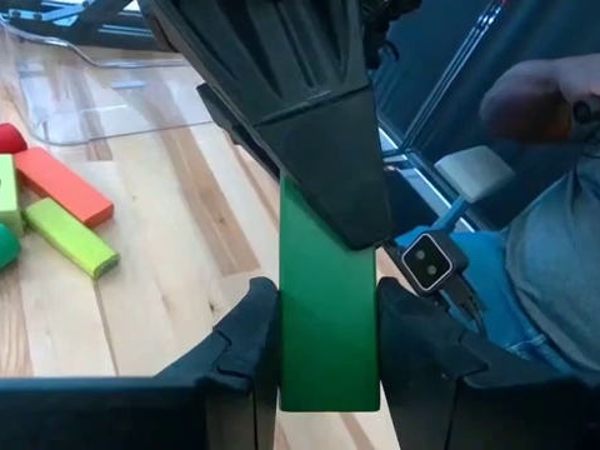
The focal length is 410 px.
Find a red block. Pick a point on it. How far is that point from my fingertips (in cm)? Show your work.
Where the fingertips would meet: pixel (324, 299), depth ≈ 11.0 cm
Red block: pixel (48, 176), depth ≈ 32.5 cm
Forward = object depth - fingertip depth = 32.5 - 11.0 = 21.5 cm
Right of the fingertips ≈ -20.3 cm
Down from the fingertips ≈ -6.1 cm
Distance = sqrt(forward^2 + right^2 + down^2) = sqrt(21.5^2 + (-20.3)^2 + (-6.1)^2) = 30.2 cm
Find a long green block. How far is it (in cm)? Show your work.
Position in the image: (328, 274)
Opposite edges: (280, 294), (374, 294)
Apparent size = 374 - 280 = 94 px
True size ≈ 2.2 cm
Distance from the camera = focal length * true size / apparent size = 410 * 2.2 / 94 = 9.6 cm
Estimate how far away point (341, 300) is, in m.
0.095
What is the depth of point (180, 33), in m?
0.085
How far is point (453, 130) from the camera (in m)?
2.055
